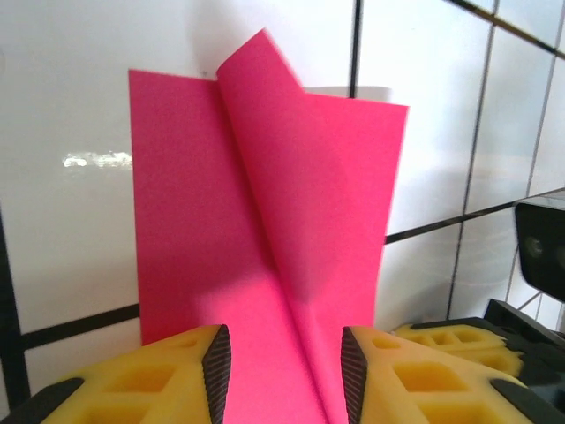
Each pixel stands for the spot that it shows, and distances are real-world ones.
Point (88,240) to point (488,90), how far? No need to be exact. approximately 20 centimetres
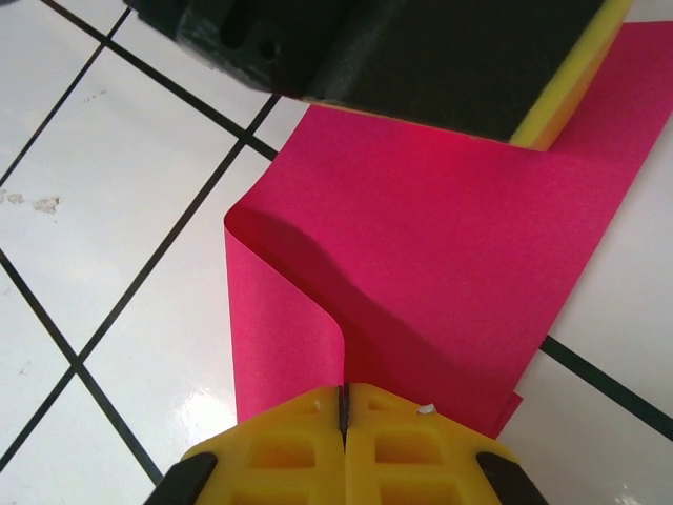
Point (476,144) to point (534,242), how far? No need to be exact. approximately 3 centimetres
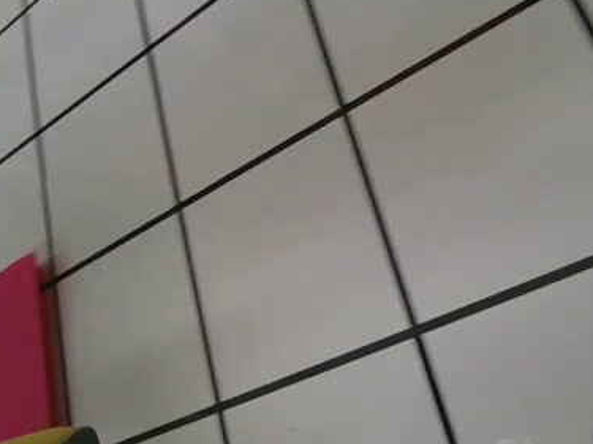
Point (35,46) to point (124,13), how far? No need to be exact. approximately 9 centimetres
